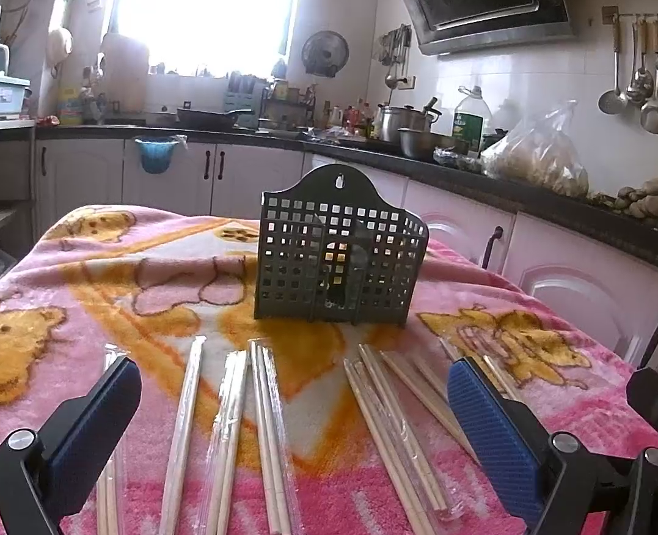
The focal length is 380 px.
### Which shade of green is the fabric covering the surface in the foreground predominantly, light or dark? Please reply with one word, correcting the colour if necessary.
Pink

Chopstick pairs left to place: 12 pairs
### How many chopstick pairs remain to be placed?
12 pairs

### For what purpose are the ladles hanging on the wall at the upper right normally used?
They are normally used for stirring and serving food.

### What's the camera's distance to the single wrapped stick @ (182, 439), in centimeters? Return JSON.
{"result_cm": 20.6}

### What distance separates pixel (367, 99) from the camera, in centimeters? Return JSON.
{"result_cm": 223.7}

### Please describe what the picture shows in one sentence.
Two gripper jaws extend over a patterned fabric on which thin sticks in clear wrappers and a dark perforated holder rest, with a kitchen counter, cabinets and a bright window in the background.

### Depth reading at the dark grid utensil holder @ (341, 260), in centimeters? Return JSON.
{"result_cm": 39.7}

